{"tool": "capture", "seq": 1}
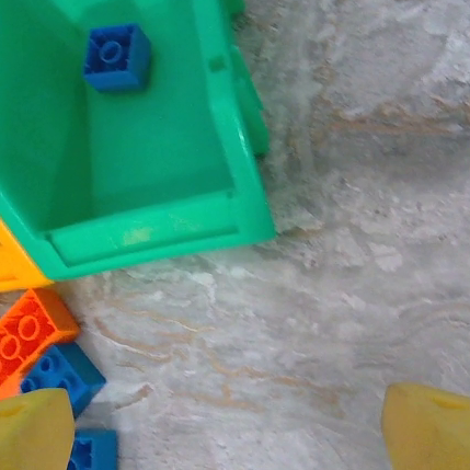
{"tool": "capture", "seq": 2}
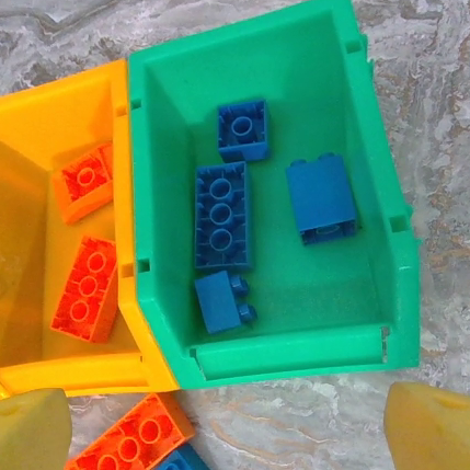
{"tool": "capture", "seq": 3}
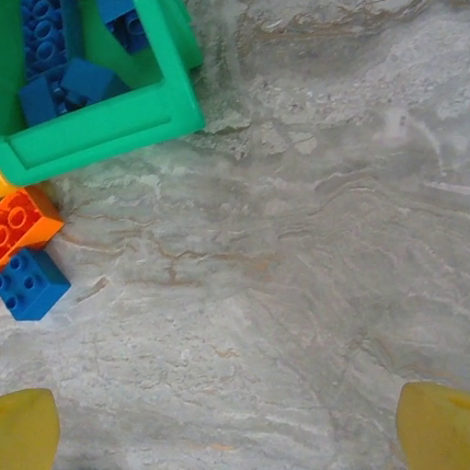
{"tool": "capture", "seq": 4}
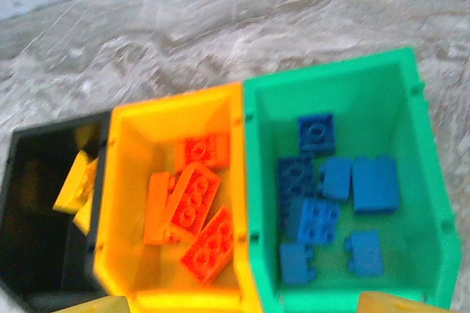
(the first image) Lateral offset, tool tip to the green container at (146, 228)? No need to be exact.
left: 0.04 m
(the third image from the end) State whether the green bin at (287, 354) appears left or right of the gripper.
right
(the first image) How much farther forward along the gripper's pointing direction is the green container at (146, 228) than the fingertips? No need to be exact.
about 0.11 m
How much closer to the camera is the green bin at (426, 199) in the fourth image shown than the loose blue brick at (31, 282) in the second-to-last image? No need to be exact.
0.06 m
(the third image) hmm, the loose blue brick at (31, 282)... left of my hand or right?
left
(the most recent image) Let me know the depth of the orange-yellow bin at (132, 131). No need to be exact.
about 0.28 m
